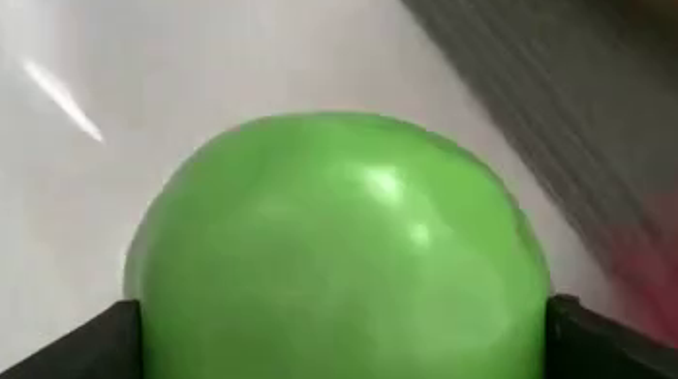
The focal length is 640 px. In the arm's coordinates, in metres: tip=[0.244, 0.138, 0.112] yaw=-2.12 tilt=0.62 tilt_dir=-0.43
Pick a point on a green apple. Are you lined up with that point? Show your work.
Green apple: at (341, 327)
Spot straight below the gripper: (360, 336)
Error right in the image ≈ -0.002 m
Error up in the image ≈ 0.000 m
Image right, in the arm's axes = (cos(yaw), sin(yaw)) = (cos(-2.12), sin(-2.12)) = (-0.522, -0.853)
Image up, in the arm's axes = (-sin(yaw), cos(yaw)) = (0.853, -0.522)
Move = error right × image right + error up × image up = -0.002 × (-0.522, -0.853) + 0.000 × (0.853, -0.522) = (0.001, 0.002) m
Goal = tip + move = (0.244, 0.138) + (0.001, 0.002) = (0.245, 0.140) m
Length of the move = √(0.001² + 0.002²) = 0.002 m
Lined up (within 0.02 m)? 0.002 < 0.02, so yes
